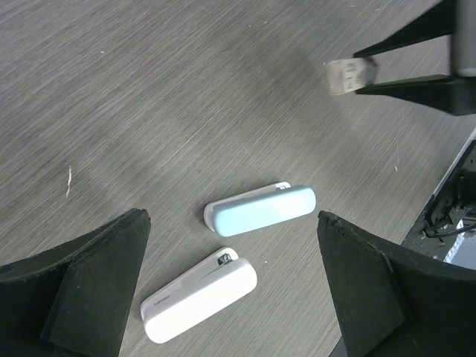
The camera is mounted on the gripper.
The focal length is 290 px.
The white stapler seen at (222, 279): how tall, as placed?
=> 5.5cm
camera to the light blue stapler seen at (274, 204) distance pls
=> 27.4cm
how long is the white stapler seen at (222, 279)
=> 10.1cm
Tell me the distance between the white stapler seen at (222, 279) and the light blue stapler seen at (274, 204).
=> 8.2cm
